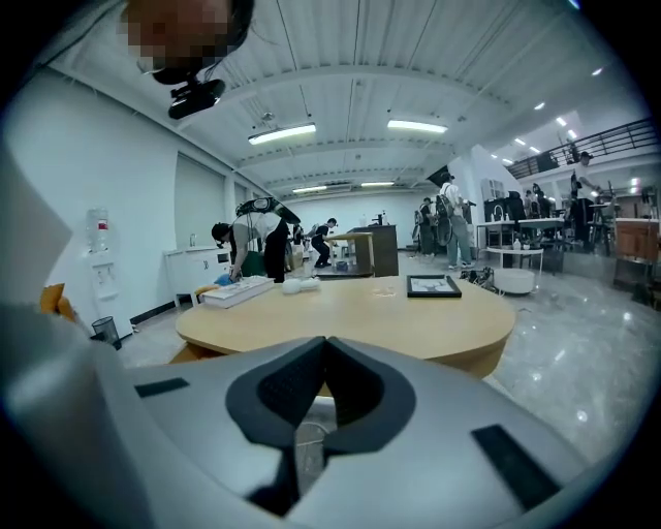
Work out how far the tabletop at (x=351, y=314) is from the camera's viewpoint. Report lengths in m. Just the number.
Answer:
0.363
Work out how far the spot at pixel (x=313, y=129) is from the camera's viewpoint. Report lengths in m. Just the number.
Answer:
2.160
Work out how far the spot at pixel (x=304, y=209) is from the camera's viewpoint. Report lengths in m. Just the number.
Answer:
5.027
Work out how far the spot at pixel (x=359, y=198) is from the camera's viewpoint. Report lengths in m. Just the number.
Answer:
4.849
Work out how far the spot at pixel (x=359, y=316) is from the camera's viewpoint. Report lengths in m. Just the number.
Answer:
0.347
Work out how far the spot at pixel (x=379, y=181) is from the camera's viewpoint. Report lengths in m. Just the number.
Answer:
4.701
